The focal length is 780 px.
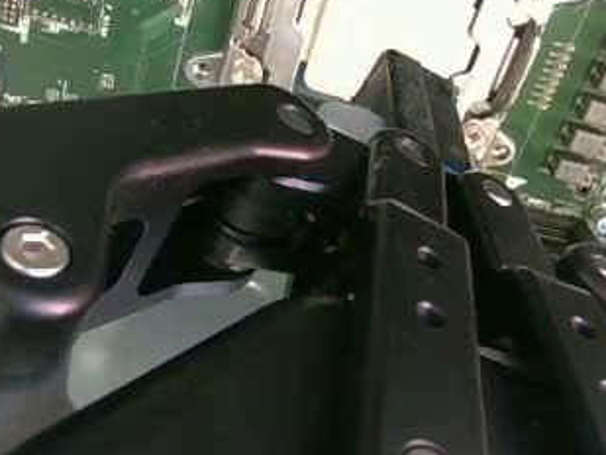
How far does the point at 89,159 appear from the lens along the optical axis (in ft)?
0.28

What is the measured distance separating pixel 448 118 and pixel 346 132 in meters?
0.03

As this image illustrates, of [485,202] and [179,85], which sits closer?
[485,202]

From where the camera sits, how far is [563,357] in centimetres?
8.6

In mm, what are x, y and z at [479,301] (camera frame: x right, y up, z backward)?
(24, -10, -108)

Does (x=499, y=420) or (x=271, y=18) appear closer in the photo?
(x=499, y=420)

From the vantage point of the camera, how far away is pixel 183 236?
0.361ft

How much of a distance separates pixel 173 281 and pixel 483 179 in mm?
54

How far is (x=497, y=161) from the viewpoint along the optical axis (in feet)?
0.80

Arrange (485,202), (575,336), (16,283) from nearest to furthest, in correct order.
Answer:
(16,283) → (575,336) → (485,202)

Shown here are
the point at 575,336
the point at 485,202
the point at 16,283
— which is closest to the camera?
the point at 16,283

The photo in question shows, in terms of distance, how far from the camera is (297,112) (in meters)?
0.11

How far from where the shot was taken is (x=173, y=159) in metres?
0.09

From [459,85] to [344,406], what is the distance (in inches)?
6.42

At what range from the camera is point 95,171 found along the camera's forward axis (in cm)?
8.3

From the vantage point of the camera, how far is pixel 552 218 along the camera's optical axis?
253mm

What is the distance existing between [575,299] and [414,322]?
29 mm

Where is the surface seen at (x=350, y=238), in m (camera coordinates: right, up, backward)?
(0.006, -0.001, -0.102)

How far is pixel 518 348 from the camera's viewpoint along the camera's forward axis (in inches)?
3.76

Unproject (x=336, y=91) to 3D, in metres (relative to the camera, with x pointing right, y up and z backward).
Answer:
(0.010, 0.040, -0.222)

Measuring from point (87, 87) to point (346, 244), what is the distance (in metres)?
0.15

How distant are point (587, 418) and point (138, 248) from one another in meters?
0.05

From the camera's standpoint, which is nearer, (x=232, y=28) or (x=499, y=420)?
(x=499, y=420)
